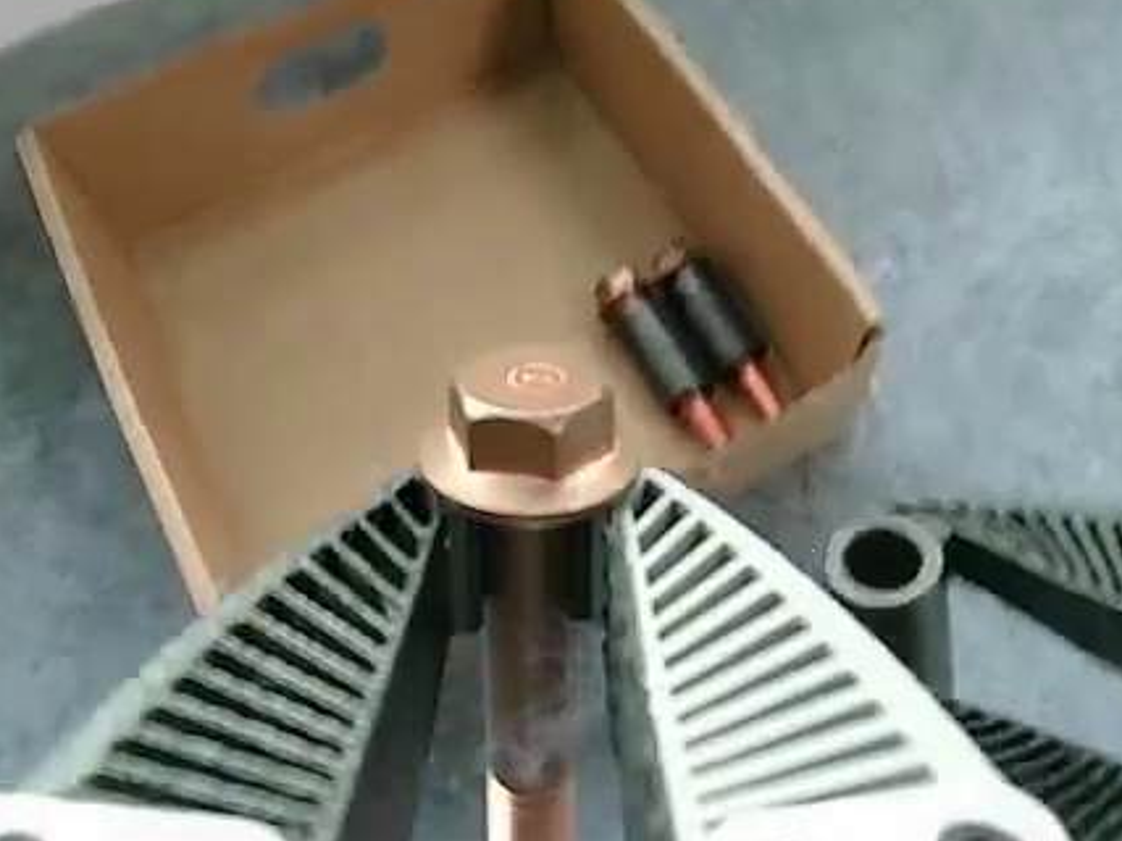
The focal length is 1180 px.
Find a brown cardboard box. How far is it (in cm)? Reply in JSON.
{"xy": [377, 187], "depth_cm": 41.1}
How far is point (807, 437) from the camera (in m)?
0.338
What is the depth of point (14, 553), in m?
0.366
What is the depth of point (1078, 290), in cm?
38.1
